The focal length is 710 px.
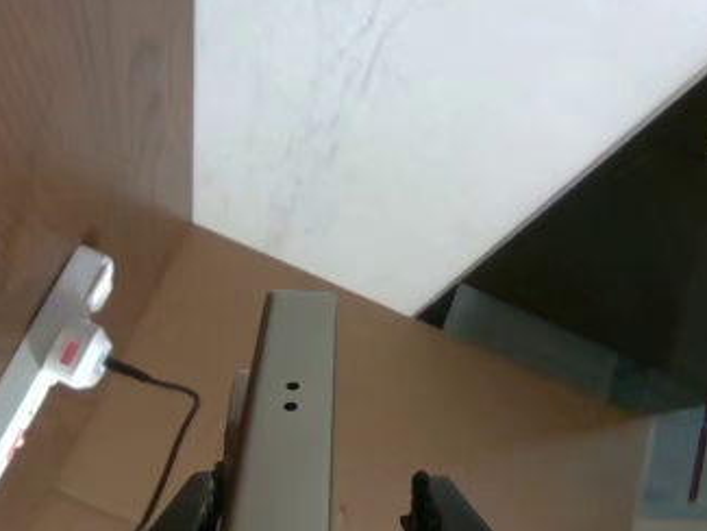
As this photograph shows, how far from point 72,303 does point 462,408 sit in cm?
62.6

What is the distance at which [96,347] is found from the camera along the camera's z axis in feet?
1.820

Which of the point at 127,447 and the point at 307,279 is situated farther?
the point at 307,279

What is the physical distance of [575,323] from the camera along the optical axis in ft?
3.343

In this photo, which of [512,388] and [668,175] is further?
[512,388]

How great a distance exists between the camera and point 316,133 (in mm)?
712

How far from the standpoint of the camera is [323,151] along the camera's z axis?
73.7cm

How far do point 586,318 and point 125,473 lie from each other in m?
0.664

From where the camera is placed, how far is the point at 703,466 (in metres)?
2.789

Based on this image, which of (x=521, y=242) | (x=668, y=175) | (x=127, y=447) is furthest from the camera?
(x=127, y=447)

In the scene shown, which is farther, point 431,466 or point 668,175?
point 431,466

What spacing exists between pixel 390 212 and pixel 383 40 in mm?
275

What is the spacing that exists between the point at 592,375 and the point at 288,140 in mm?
623

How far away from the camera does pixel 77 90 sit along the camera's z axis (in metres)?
0.444

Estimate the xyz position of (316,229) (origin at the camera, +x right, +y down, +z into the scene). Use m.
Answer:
(-0.048, -0.046, 0.913)

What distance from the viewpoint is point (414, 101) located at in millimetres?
608

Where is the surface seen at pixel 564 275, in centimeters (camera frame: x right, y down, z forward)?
(27.1, 1.3, 91.1)

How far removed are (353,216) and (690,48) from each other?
450mm

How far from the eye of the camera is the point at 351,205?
81.7 centimetres

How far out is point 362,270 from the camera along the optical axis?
97.5cm

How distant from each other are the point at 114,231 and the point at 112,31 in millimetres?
260

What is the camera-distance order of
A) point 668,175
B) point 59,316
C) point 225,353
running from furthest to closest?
1. point 225,353
2. point 668,175
3. point 59,316

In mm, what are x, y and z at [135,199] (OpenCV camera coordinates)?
(-213, -65, 689)
